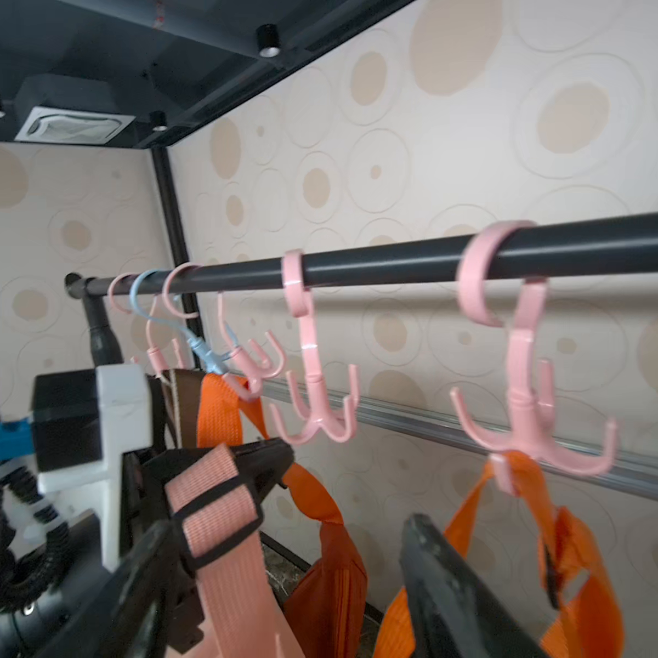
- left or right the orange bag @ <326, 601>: right
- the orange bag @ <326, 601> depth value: 43.9 centimetres
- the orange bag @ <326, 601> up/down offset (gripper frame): down by 38.2 centimetres
